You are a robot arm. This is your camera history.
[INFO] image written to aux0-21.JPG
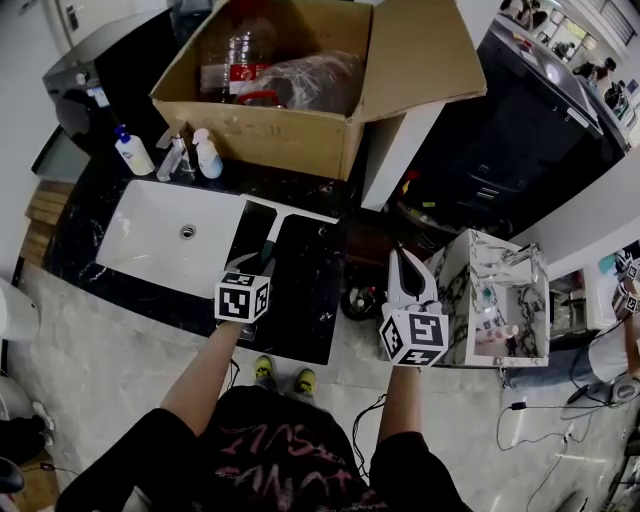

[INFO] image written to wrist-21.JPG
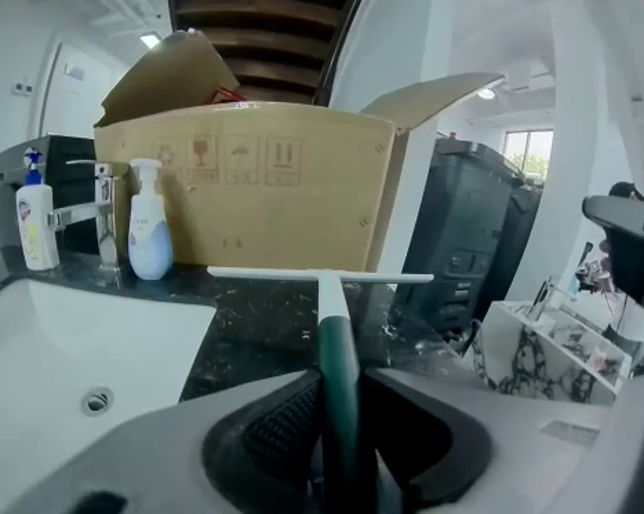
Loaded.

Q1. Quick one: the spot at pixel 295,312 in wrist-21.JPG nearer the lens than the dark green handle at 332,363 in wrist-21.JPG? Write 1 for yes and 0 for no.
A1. 0

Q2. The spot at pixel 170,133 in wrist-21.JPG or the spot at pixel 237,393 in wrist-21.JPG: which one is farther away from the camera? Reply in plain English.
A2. Between the spot at pixel 170,133 in wrist-21.JPG and the spot at pixel 237,393 in wrist-21.JPG, the one lying at greater depth is the spot at pixel 170,133 in wrist-21.JPG.

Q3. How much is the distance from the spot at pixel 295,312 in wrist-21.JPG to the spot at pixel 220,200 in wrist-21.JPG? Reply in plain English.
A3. The spot at pixel 220,200 in wrist-21.JPG lies at a distance from the spot at pixel 295,312 in wrist-21.JPG of about 20.5 cm.

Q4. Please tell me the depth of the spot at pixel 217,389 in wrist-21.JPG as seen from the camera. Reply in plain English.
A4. The spot at pixel 217,389 in wrist-21.JPG is at a depth of 13.6 cm.

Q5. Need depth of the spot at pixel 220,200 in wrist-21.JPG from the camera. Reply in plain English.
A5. The distance from the camera to the spot at pixel 220,200 in wrist-21.JPG comes out to 30.3 cm.

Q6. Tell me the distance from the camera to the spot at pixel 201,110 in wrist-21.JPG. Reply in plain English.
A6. Relative to the camera, the spot at pixel 201,110 in wrist-21.JPG sits at a depth of 24.0 cm.

